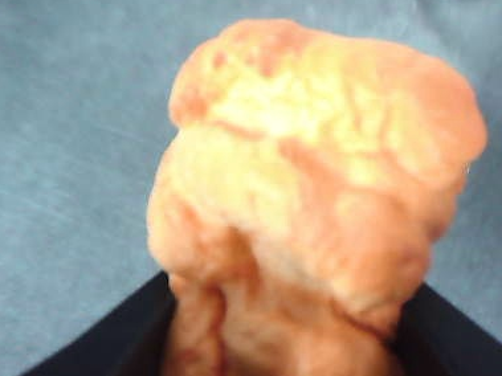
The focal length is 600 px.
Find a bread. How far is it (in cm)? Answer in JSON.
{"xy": [310, 180], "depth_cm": 8.4}
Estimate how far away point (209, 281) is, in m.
0.087
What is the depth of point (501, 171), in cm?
28.0
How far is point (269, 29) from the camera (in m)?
0.099
